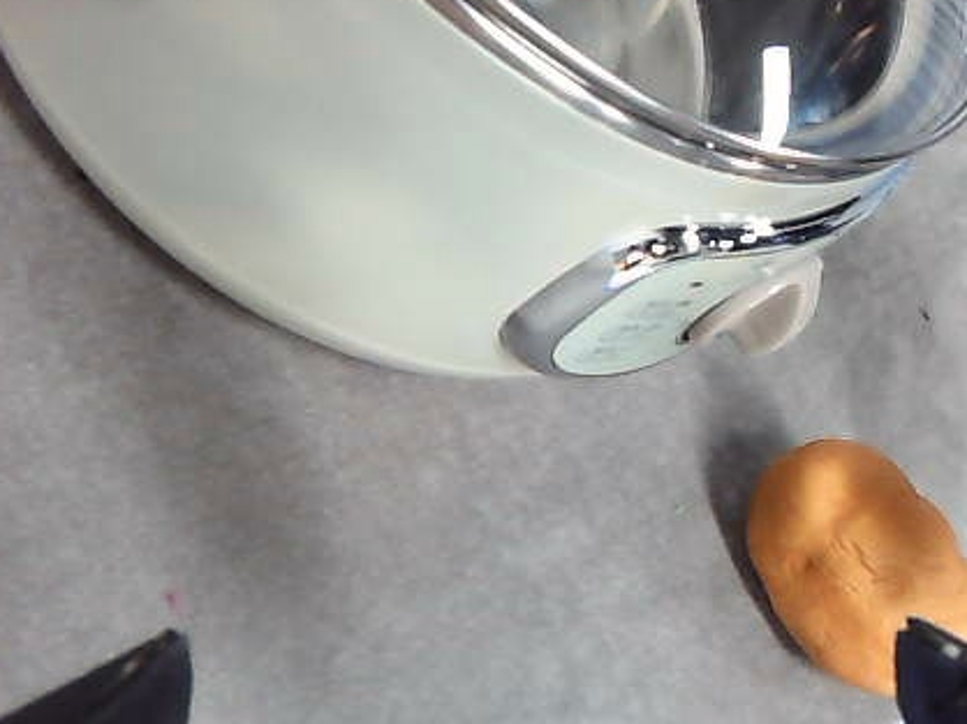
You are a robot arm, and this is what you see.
If a gradient fades the image to black at its bottom edge, which of the potato at x=868, y=563 or the lid at x=759, y=10 would be dimmed more?
the potato
If someone said the camera shows the lid at x=759, y=10 on the gripper's left, would you disagree or agree?
disagree
If this photo were printed across a two-page spread, which page would the potato at x=868, y=563 be on, right or left?
right
After a top-bottom mirror of this image, would the lid at x=759, y=10 sit in the right or left half?
right
In a y-up frame laid over the photo, is the y component of the offset vector from the potato at x=868, y=563 toward the lid at x=759, y=10 positive or negative?
positive
